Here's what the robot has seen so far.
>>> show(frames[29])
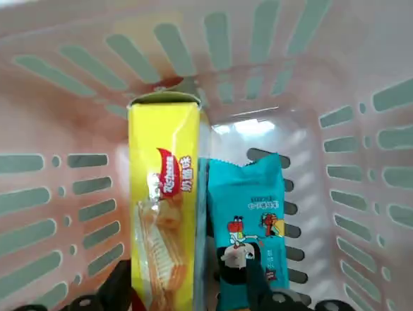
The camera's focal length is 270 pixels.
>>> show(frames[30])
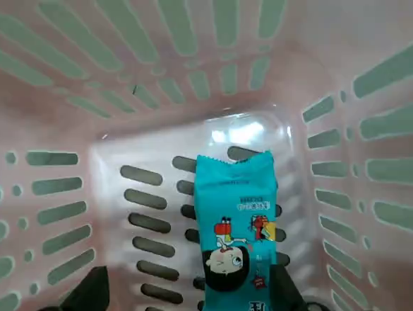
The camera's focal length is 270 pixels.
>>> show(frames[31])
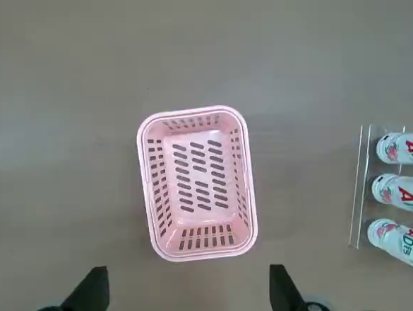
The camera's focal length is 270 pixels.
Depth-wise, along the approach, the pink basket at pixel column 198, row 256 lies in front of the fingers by 0.336 m.
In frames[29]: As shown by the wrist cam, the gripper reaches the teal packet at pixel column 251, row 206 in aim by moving up.
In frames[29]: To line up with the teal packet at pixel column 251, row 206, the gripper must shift right.
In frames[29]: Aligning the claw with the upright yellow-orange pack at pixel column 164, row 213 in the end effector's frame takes 0.010 m to the left and 0.040 m up.
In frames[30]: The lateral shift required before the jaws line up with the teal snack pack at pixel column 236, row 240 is 0.027 m to the right.
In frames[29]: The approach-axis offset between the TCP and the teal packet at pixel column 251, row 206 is 0.029 m.
